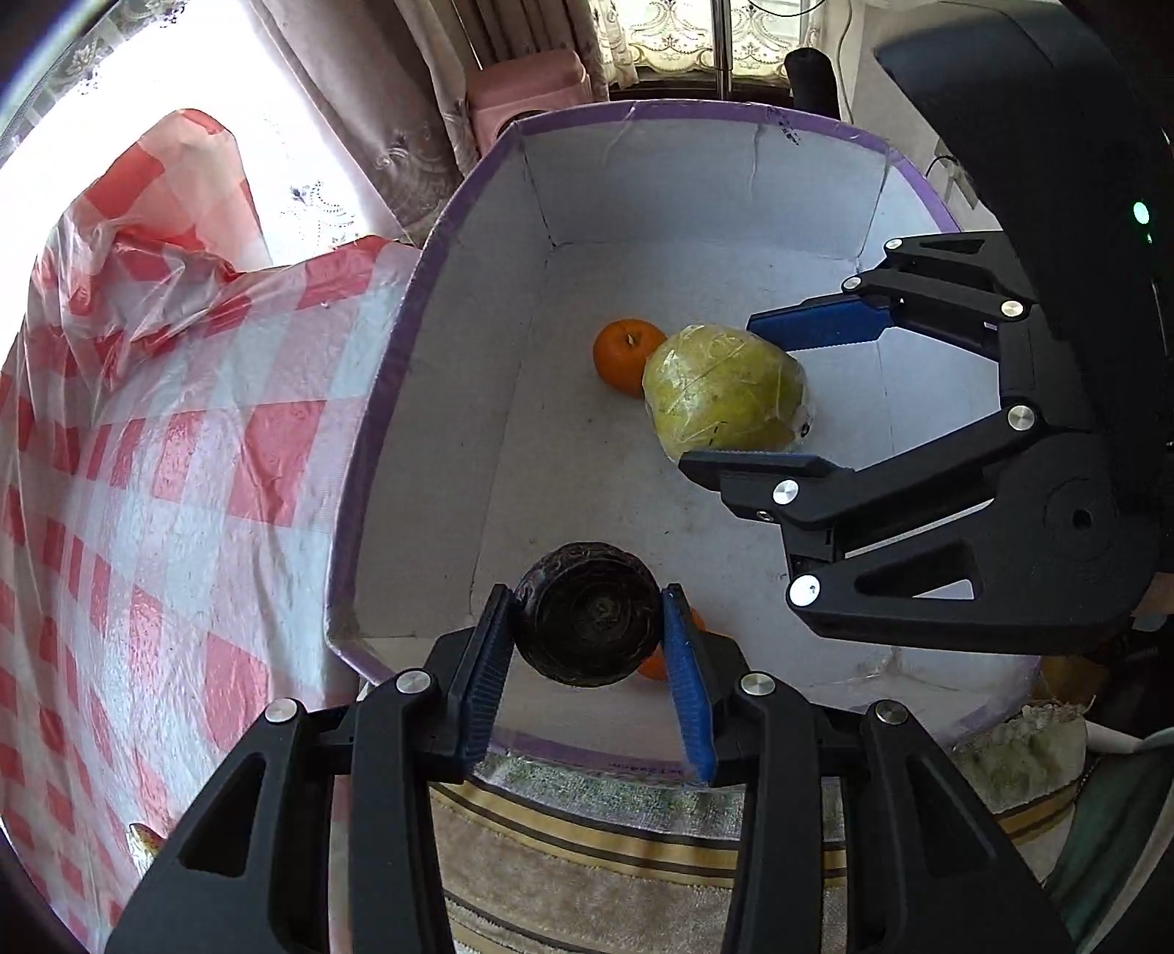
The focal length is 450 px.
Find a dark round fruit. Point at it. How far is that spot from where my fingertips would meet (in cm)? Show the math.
Where the fingertips would meet: at (588, 605), depth ≈ 13.1 cm
Dark round fruit: at (588, 601), depth ≈ 11.3 cm
Ahead = object depth - fingertip depth = 11.3 - 13.1 = -1.8 cm
Right of the fingertips ≈ 0.0 cm
Down from the fingertips ≈ -0.6 cm
Straight-line distance = √(ahead² + right² + down²) = √((-1.8)² + 0.0² + (-0.6)²) = 1.9 cm
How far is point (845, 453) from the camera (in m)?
0.232
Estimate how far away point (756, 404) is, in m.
0.135
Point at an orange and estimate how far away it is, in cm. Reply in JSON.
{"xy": [621, 349], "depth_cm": 23.6}
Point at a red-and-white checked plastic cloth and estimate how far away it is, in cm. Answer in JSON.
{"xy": [226, 508], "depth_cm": 16.3}
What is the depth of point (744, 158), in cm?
22.2
